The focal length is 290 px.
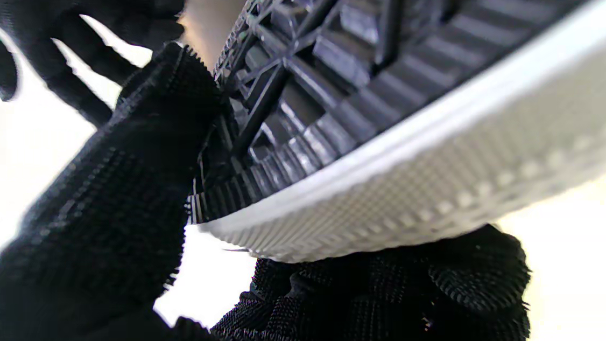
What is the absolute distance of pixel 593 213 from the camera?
17.9 cm

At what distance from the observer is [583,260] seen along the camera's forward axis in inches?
7.96

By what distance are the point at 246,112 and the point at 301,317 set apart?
0.070 meters

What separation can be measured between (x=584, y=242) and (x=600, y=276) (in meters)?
0.026

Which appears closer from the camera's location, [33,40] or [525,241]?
[33,40]

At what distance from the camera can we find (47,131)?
21.98 inches

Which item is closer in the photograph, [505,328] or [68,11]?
[505,328]

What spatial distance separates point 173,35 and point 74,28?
0.215ft

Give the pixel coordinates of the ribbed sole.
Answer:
(385,84)

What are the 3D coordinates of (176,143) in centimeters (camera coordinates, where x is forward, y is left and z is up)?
(7.5, 3.3, 0.7)

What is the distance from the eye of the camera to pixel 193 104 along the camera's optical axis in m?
0.083

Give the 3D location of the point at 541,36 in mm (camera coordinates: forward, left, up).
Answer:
(41, -32, 18)

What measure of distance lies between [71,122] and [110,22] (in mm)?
489

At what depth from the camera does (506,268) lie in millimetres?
88

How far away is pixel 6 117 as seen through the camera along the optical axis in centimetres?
55.9

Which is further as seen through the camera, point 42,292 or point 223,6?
point 223,6

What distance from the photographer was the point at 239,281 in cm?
48.8

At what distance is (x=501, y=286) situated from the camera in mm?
87
